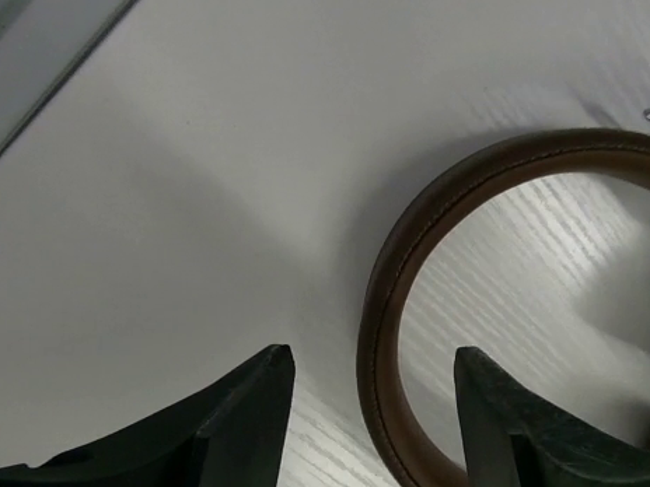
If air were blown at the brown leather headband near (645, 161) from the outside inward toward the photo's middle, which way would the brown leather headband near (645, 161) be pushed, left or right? left
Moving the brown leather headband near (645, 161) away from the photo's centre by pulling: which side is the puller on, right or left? right
